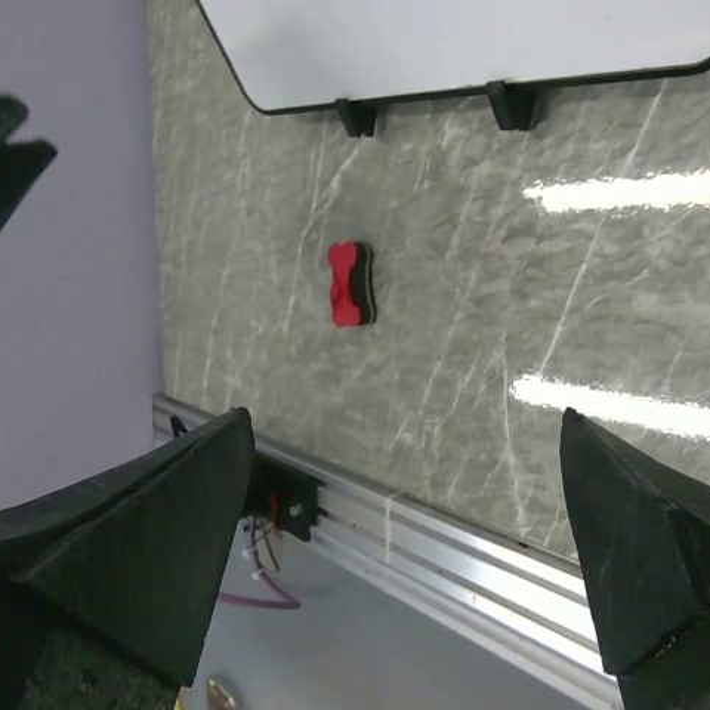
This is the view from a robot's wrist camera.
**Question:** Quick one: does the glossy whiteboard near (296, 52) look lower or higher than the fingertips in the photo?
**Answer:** Higher.

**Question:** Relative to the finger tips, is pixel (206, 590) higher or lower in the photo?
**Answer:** Lower.

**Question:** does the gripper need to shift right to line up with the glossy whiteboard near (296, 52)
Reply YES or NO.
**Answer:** NO.

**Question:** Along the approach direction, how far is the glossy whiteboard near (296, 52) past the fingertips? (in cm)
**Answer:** 38.0 centimetres.

